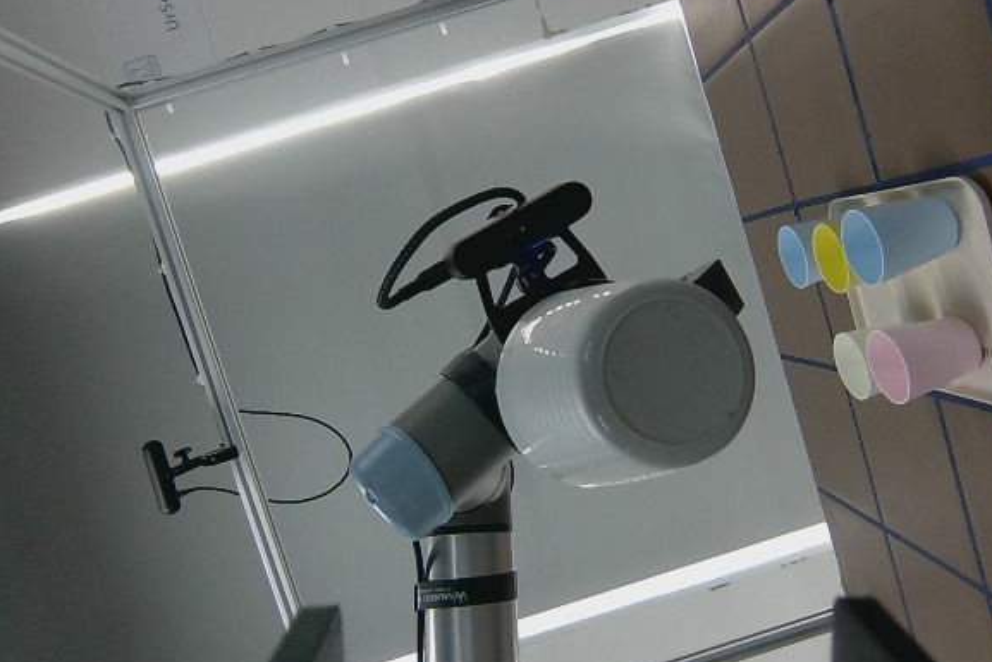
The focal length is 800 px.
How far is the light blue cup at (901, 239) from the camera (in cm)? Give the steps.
Real size ~ 6.6 cm
Endpoints: (894, 202), (907, 269)
Size in pixels = sqrt((907 - 894)**2 + (269 - 202)**2) = 68 px
Depth = focal length * real size / size in pixels = 800 * 6.6 / 68 = 77.6 cm
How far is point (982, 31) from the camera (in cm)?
63.7
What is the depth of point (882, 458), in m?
1.066
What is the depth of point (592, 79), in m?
2.484
